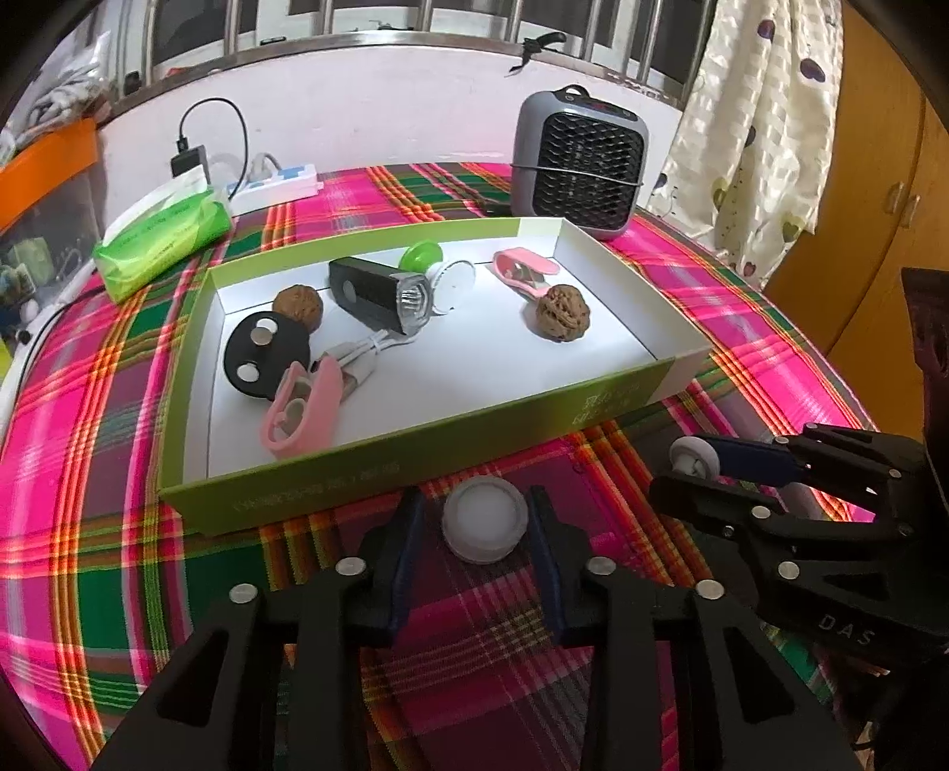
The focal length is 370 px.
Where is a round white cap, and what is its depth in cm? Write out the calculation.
Pixel: (485, 521)
Endpoints: (451, 550), (515, 486)
Span in the image = √((515 - 451)² + (550 - 486)²) = 91 px
True span ≈ 2.9 cm
Depth = focal length · true span / span in the image = 370 · 2.9 / 91 = 11.8 cm
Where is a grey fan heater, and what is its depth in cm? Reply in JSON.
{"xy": [579, 161], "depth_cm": 23.8}
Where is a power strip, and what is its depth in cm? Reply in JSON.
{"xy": [279, 184], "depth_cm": 30.2}
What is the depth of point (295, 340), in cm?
15.4
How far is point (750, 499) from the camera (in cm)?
9.5
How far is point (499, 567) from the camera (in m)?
0.116
